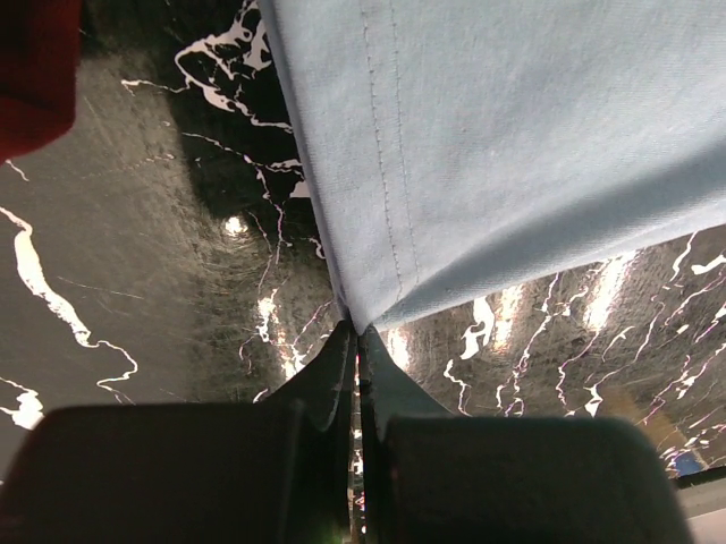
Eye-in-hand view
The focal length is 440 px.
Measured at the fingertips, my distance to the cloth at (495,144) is 7.3 centimeters.
